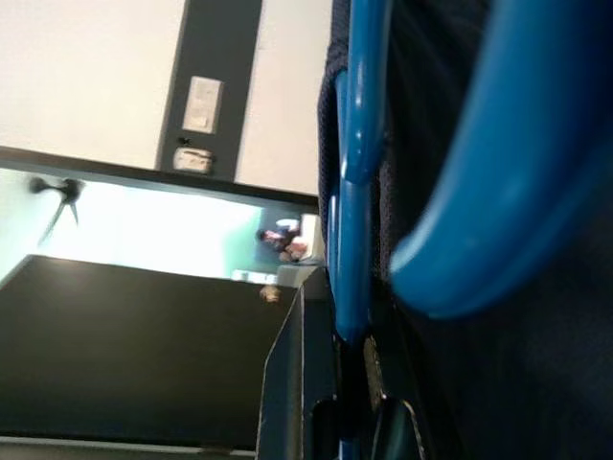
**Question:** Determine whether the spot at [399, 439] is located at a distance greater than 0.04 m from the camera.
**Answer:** Yes.

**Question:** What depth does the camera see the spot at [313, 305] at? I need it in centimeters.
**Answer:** Its depth is about 7.9 cm.

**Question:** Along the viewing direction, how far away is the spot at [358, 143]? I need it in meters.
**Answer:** I'd say 0.068 m.

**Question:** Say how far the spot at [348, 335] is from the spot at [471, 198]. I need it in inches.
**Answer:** That's roughly 1.3 in.

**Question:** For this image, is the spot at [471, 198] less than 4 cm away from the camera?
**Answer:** No.

